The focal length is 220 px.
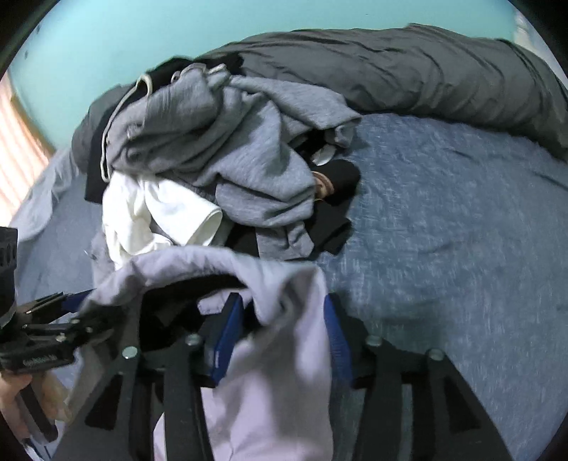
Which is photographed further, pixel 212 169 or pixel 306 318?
pixel 212 169

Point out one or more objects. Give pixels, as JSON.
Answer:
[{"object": "rolled dark grey duvet", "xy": [408, 71]}]

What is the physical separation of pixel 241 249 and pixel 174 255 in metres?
0.097

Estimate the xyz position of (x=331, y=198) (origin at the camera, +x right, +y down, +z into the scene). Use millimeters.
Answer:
(57, -52, 247)

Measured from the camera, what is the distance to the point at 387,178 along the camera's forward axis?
0.902 ft

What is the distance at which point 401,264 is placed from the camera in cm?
20.7

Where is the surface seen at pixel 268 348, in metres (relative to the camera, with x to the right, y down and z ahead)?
(-0.009, 0.067, 0.128)

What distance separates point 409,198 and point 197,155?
0.258 meters

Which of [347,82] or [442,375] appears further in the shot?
[347,82]

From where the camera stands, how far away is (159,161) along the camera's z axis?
0.590 feet

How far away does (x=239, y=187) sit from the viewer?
0.667ft

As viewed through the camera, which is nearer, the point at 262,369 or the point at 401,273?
the point at 262,369

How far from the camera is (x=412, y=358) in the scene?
6.7 centimetres

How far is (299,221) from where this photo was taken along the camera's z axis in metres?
0.217

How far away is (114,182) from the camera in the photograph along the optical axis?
0.693 feet

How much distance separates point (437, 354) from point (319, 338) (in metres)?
0.077

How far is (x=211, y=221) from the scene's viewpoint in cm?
19.7

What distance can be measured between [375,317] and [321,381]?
9.5 centimetres
